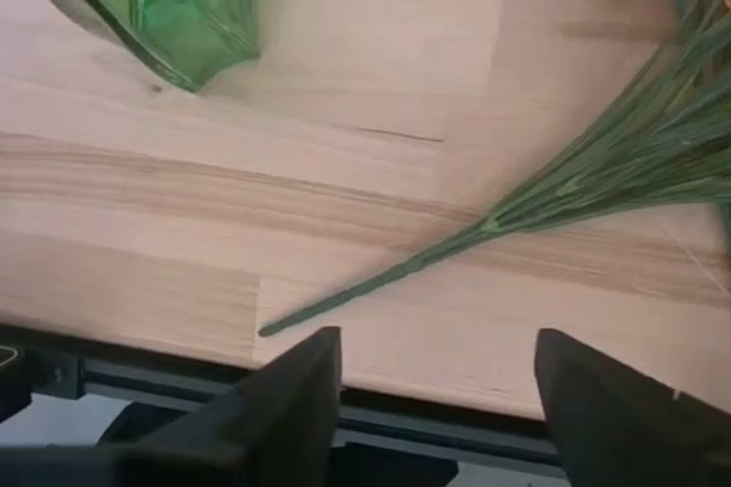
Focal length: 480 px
Quick check: fingertips to the green vase seen at (189, 37), along the approach axis, how far?
A) 19.5 cm
B) 11.1 cm
C) 34.2 cm

B)

The green vase seen at (189, 37) is on the left or the right of the end effector?
A) right
B) left

B)

